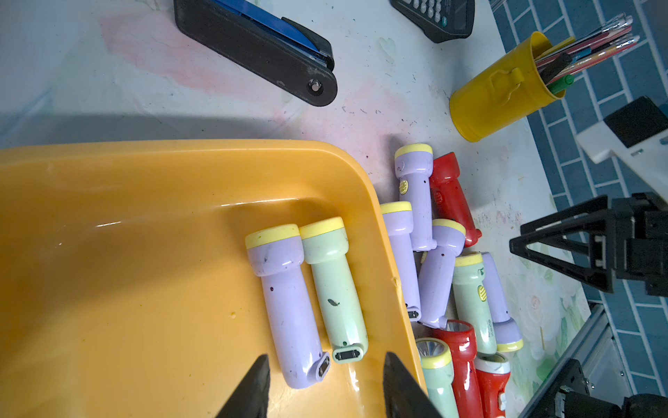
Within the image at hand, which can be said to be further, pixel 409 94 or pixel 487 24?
pixel 487 24

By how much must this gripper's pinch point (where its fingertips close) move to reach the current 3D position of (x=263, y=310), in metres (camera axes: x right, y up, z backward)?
(-0.057, -0.022, -0.114)

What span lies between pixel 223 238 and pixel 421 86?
36.8 cm

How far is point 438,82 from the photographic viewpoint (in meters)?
0.399

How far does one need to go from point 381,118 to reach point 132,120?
0.895 ft

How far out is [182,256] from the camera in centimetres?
18.9

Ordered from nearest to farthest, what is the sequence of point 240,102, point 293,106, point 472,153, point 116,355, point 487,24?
point 116,355 < point 240,102 < point 293,106 < point 472,153 < point 487,24

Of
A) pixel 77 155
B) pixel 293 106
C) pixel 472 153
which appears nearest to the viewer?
pixel 77 155

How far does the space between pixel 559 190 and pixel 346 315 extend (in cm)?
65.5

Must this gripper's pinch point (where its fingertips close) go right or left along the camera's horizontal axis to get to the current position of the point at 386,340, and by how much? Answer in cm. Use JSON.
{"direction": "right", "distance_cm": 5.4}

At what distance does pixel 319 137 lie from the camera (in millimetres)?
270

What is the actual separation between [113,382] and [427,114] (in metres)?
0.454

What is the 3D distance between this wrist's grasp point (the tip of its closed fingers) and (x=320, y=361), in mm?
106

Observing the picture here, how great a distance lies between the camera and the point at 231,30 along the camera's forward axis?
213 mm

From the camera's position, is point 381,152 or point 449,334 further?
point 381,152

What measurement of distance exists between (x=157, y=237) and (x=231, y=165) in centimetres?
8.2

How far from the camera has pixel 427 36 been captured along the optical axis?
0.404 metres

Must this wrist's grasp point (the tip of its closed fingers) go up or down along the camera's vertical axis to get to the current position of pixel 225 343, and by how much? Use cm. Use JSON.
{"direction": "down", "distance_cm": 4.1}

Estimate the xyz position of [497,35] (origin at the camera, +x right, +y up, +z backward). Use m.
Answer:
(0.390, 0.402, -0.535)

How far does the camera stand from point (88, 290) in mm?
160

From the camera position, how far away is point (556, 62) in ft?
0.930

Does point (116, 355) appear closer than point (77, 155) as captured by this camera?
No

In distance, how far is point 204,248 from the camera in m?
0.197

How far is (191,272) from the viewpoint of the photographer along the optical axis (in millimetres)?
190

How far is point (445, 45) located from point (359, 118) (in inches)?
10.98

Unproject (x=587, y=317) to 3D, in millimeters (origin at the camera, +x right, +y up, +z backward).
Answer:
(575, -191, -513)

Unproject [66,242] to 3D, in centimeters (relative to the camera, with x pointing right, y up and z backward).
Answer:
(-17.6, -1.1, -15.8)
